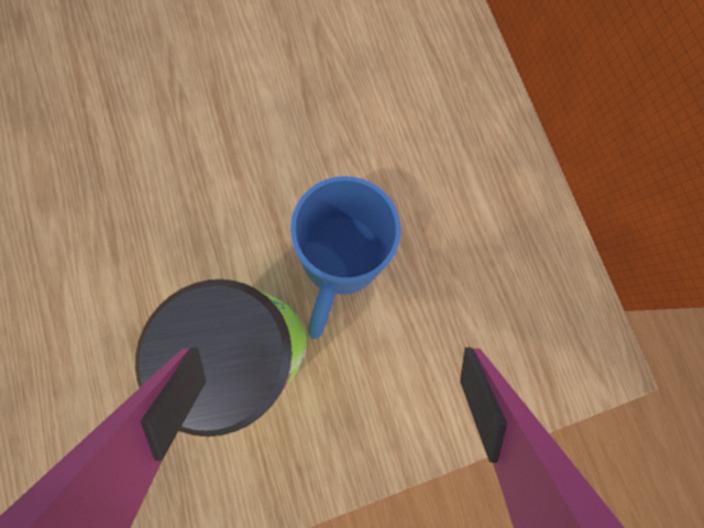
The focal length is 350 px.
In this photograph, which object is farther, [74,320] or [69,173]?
[69,173]

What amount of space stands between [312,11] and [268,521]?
433mm

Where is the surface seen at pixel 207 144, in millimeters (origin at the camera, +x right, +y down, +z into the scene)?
(-124, -103, 297)

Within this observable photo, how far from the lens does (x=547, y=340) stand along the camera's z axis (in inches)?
11.23

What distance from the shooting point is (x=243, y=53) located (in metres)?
0.315

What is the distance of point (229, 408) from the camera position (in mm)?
159

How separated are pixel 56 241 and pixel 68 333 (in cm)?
7.5

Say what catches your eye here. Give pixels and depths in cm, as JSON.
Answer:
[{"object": "can", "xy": [229, 350], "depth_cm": 16.4}, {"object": "mug", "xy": [342, 239], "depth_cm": 28.6}]

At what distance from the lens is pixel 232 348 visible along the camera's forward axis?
16.4 cm

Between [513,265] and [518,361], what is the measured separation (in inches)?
3.11

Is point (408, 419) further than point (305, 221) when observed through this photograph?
Yes

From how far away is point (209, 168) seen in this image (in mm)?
294

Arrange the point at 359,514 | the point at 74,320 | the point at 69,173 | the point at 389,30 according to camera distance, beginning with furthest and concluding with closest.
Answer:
the point at 359,514 > the point at 389,30 > the point at 69,173 > the point at 74,320

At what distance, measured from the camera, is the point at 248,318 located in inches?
6.56

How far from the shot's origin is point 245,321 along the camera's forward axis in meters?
0.166

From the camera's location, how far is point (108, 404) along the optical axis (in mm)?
257

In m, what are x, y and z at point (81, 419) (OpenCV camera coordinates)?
(-0.198, 0.114, 0.254)

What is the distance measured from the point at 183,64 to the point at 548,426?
0.435 m
